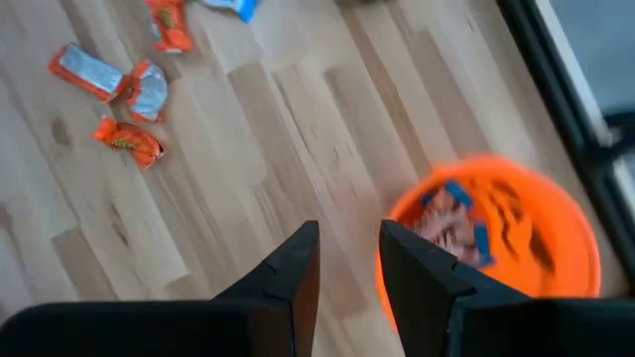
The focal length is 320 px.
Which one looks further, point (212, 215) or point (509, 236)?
point (212, 215)

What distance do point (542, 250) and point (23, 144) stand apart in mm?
530

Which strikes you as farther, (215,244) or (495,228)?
(215,244)

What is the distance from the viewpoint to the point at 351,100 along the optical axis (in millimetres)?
331

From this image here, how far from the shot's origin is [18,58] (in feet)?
1.152

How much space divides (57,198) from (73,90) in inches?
4.80

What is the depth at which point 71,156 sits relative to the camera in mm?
353

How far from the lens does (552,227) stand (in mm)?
237

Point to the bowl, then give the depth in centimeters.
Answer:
(496, 238), 30.4 centimeters

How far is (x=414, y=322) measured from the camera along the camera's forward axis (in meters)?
0.076

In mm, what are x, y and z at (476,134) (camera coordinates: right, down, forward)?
(154, -45, 324)

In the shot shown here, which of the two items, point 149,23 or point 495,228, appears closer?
point 495,228

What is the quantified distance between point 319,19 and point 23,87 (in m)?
0.336

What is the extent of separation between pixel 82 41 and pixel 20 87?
89 millimetres

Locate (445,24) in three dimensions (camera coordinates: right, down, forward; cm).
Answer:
(12.2, -15.4, 32.0)

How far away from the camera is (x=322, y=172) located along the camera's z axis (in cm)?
33.6

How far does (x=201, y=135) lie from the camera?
34.3 centimetres

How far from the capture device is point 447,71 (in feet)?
1.059
